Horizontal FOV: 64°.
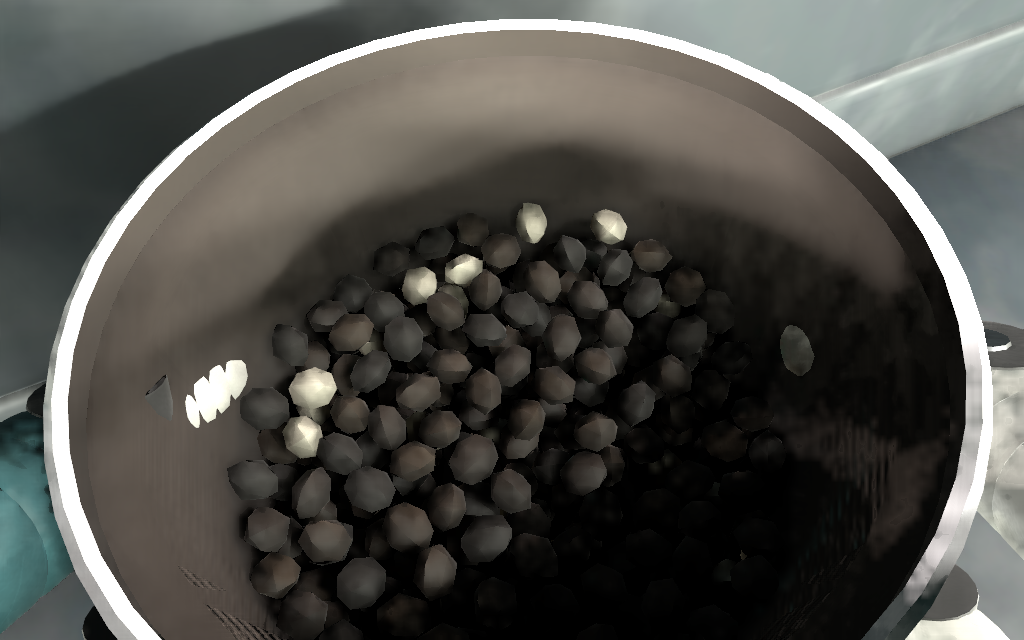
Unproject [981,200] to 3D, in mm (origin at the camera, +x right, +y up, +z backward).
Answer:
(141, 36, -246)

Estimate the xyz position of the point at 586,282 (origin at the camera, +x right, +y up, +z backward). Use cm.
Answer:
(1.2, 0.6, -13.2)

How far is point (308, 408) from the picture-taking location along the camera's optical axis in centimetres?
12.6

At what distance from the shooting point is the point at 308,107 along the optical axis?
122mm

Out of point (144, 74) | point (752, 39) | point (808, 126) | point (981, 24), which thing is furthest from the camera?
point (981, 24)

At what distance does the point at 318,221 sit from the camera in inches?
5.12

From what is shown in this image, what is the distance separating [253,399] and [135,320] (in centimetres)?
2.5

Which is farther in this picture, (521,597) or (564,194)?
(564,194)

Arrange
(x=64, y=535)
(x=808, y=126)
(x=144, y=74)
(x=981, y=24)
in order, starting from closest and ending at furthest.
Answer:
(x=64, y=535), (x=808, y=126), (x=144, y=74), (x=981, y=24)

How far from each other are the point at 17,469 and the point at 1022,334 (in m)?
0.118

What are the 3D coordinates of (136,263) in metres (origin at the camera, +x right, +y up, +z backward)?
(-0.048, 0.007, -0.106)

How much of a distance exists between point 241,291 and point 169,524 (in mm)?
40

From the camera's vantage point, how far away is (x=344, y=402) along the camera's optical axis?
0.121 metres

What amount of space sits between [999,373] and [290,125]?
99mm

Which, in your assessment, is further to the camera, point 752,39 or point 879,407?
point 752,39

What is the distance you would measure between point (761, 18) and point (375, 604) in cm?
15.3

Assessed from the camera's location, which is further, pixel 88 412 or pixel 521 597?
pixel 521 597

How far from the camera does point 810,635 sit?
0.256ft

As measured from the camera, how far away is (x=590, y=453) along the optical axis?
0.119 meters

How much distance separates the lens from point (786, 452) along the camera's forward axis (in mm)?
126

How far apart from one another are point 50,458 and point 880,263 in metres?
0.098

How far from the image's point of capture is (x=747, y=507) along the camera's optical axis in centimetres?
12.0

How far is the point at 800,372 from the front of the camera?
121 millimetres
